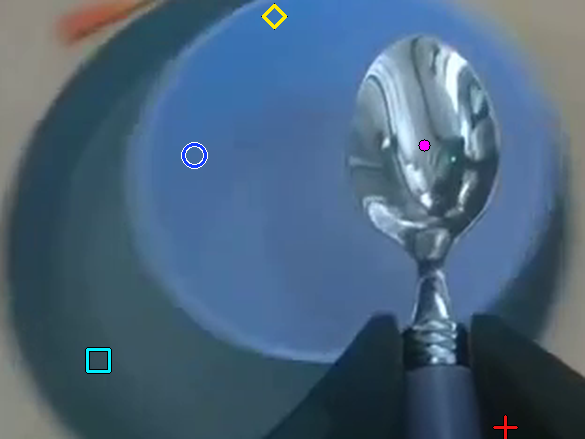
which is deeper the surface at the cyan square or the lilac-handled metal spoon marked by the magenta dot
The surface at the cyan square
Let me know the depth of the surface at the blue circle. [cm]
Approx. 25.7cm
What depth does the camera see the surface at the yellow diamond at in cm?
Approx. 25.8cm
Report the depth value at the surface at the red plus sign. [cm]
Approx. 7.5cm
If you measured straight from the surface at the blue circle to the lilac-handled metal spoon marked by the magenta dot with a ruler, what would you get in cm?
Approx. 13.8cm
